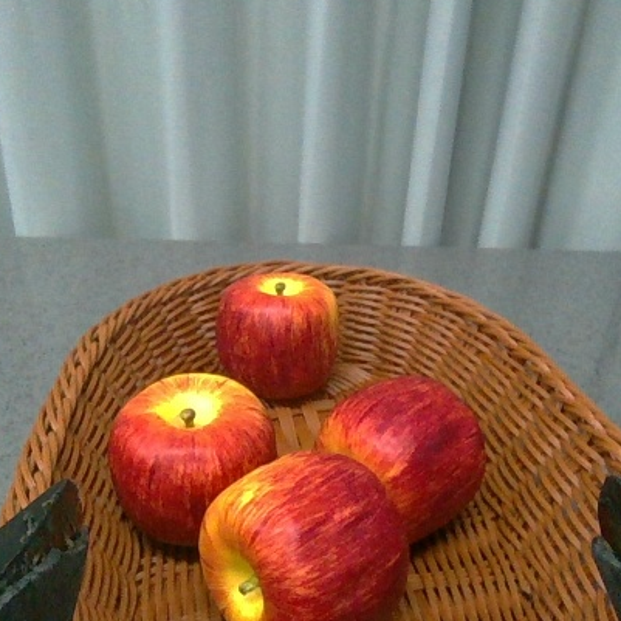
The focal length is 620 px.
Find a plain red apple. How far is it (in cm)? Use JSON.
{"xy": [302, 548], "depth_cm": 19.2}
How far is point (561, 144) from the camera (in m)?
0.617
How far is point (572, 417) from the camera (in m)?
0.272
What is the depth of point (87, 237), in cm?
65.2
